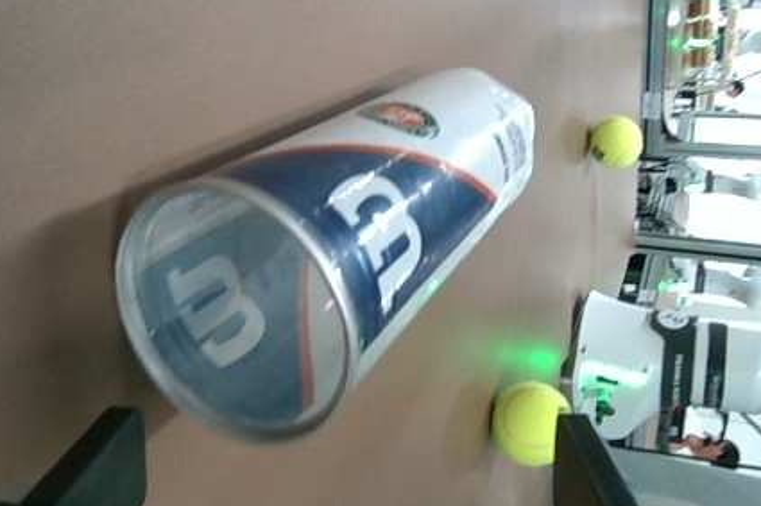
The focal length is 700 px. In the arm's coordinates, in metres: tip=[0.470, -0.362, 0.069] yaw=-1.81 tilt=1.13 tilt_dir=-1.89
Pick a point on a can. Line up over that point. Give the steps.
Can: at (335, 261)
Going straight down, the gripper lands at: (114, 393)
Offset right in the image ~ 0.011 m
Offset up in the image ~ 0.043 m
Image right, in the arm's axes = (cos(yaw), sin(yaw)) = (cos(-1.81), sin(-1.81)) = (-0.237, -0.972)
Image up, in the arm's axes = (-sin(yaw), cos(yaw)) = (0.972, -0.237)
Move = offset right * image right + offset up * image up = 0.011 * (-0.237, -0.972) + 0.043 * (0.972, -0.237) = (0.039, -0.021) m
New position = tip + move = (0.470, -0.362) + (0.039, -0.021) = (0.509, -0.383) m
Length of the move = sqrt(0.039**2 + (-0.021)**2) = 0.044 m
Lined up to begin with (within 0.02 m)? 0.044 >= 0.02, so no
